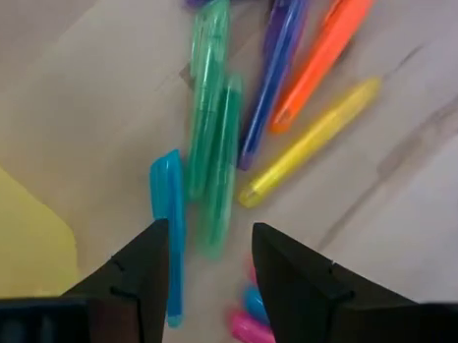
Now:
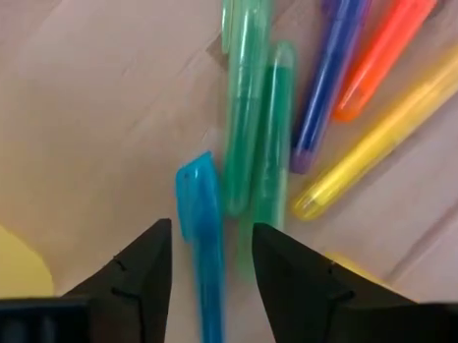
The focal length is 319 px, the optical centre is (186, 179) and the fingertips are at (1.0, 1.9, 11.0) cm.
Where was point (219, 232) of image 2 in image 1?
[181, 211]
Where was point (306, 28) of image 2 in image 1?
[250, 64]
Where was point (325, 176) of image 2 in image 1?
[263, 173]
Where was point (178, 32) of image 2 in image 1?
[158, 59]
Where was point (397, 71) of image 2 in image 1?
[315, 99]
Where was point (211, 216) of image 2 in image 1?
[176, 199]
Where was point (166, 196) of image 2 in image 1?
[143, 181]
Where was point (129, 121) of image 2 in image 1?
[119, 121]
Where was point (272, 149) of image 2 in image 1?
[224, 150]
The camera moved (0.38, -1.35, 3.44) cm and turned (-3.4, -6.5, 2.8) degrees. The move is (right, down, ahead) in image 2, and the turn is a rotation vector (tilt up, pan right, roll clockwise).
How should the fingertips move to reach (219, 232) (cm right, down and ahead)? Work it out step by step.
Match in image 1: (181, 211)
Lens distortion: small
With the camera's turn undone = (181, 211) rotated by (3.4, 6.5, -2.8) degrees = (218, 191)
Shift in y = 191 - 232 = -41 px
Pixels from centre = 191 - 179 = 12 px
Depth = (focal length * move down - pixels from centre * move ahead) / shift = (319 * (-1.35) - 12 * 3.44) / (-41) = (-430.65 - 41.28) / (-41) = -471.93 / (-41) = 11.5 cm
Right of the camera = (x - centre x) * depth / focal length = (219 - 186) * 11.5 / 319 = 1.2 cm
Down from the camera = (y - centre y) * depth / focal length = (232 - 179) * 11.5 / 319 = 1.9 cm
Offset = (right, down, depth) - fingertips = (1.2, 1.9, 11.5) - (1.0, 1.9, 11.0) = (0.2, 0.0, 0.5) cm
Between the fingers? maybe
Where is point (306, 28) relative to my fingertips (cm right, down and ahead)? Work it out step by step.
Match in image 1: (250, 64)
Lens distortion: small
With the camera's turn undone = (250, 64) rotated by (3.4, 6.5, -2.8) degrees = (284, 34)
Shift in x = 284 - 306 = -22 px
Pixels from centre = 284 - 186 = 98 px
Depth = (focal length * move right - pixels from centre * move ahead) / shift = (319 * 0.38 - 98 * 3.44) / (-22) = (121.22 - 337.12) / (-22) = -215.9 / (-22) = 9.8 cm
Right of the camera = (x - centre x) * depth / focal length = (306 - 186) * 9.8 / 319 = 3.7 cm
Down from the camera = (y - centre y) * depth / focal length = (28 - 179) * 9.8 / 319 = -4.6 cm
Offset = (right, down, depth) - fingertips = (3.7, -4.6, 9.8) - (1.0, 1.9, 11.0) = (2.7, -6.5, -1.2) cm
Between the fingers? no
